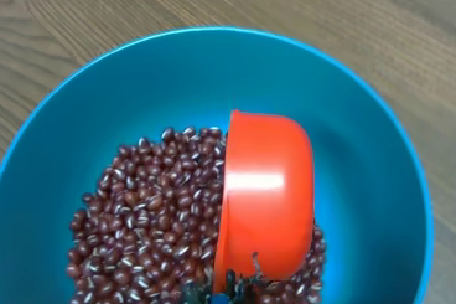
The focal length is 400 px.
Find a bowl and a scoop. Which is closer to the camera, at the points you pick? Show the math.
Bowl: at (372, 147), depth ~ 18.0 cm
Scoop: at (265, 202), depth ~ 12.3 cm
Depths: 12.3 < 18.0
Answer: scoop
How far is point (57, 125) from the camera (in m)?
0.180
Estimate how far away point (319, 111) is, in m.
0.201
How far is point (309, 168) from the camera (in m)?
0.132
